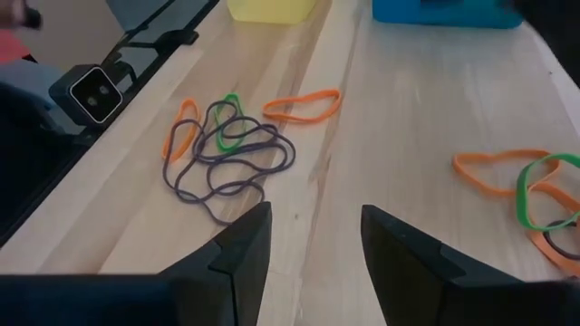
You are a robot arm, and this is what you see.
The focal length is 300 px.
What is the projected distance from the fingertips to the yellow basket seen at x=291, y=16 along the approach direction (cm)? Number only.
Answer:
33.7
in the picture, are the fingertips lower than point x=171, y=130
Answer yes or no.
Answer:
yes
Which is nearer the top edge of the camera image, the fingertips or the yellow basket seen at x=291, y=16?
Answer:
the yellow basket seen at x=291, y=16
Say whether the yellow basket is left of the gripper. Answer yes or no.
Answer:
yes
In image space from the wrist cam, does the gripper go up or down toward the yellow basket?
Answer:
up
